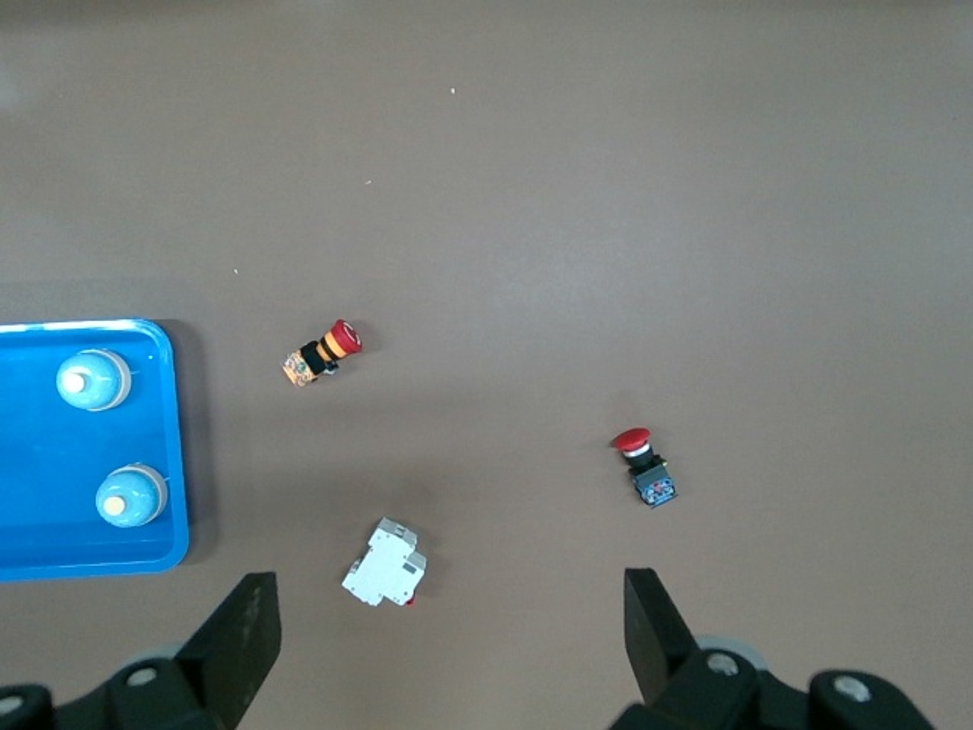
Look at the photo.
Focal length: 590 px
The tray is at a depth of 25 inches.
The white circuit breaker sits 24 inches from the camera.
